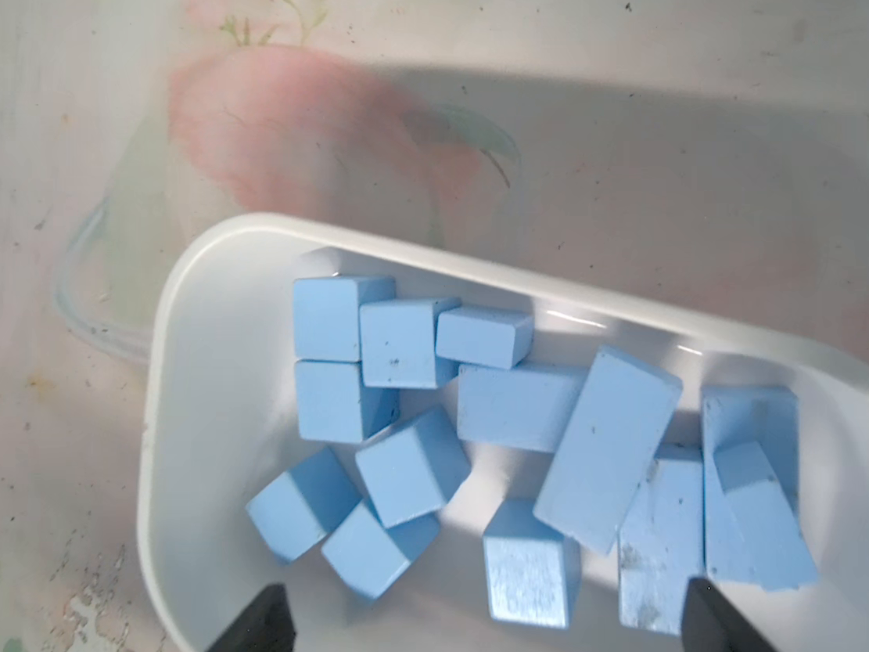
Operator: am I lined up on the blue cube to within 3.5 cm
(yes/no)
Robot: no
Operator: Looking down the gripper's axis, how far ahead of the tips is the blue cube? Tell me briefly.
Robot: Approx. 6.7 cm.
